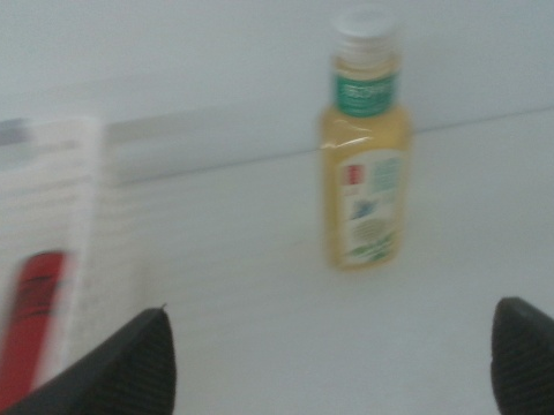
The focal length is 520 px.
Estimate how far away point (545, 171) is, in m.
0.50
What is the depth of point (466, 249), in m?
0.45
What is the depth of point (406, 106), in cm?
53.3
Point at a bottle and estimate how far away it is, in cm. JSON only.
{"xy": [366, 125], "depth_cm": 33.1}
